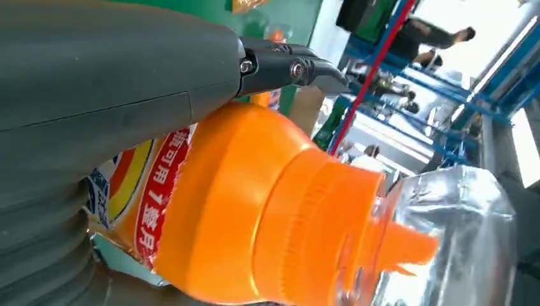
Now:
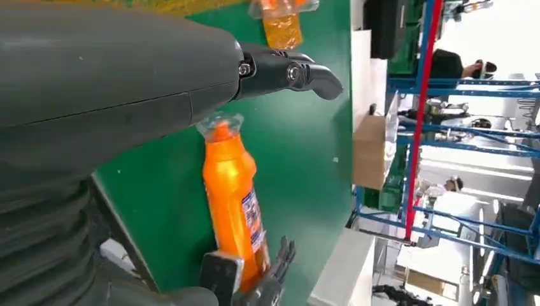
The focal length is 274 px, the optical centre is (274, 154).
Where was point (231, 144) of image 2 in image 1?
hidden
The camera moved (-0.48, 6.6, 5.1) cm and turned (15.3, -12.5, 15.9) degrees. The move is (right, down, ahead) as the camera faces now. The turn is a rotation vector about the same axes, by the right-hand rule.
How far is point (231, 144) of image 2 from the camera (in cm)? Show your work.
In image 1: hidden, so can't triangulate
Estimated depth ~ 36.2 cm
